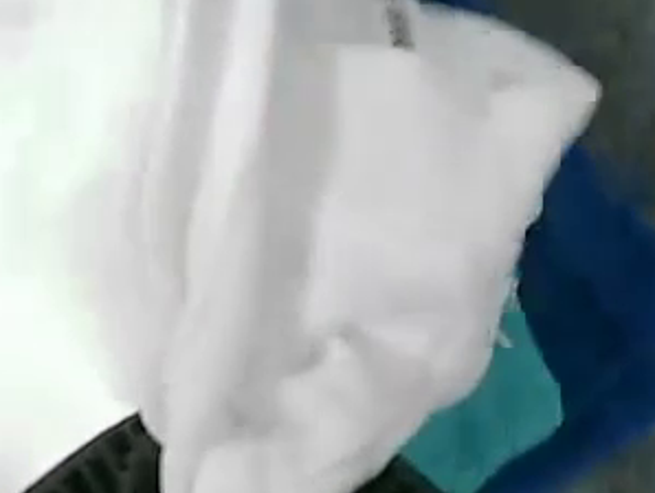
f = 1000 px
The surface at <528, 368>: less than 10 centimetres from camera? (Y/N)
N.
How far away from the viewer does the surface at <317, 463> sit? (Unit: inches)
4.3 inches.
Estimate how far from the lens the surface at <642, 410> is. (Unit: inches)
7.8 inches.
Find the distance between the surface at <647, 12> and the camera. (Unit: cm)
20.4 centimetres.
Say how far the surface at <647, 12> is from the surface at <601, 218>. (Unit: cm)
4.7 centimetres.
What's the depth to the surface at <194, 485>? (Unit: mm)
111 millimetres.
